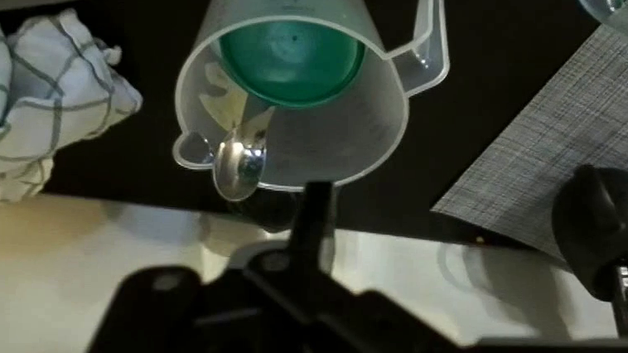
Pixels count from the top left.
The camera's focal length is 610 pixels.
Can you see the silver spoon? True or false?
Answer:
True.
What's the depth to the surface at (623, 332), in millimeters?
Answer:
525 millimetres.
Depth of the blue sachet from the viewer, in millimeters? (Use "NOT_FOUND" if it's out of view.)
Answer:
NOT_FOUND
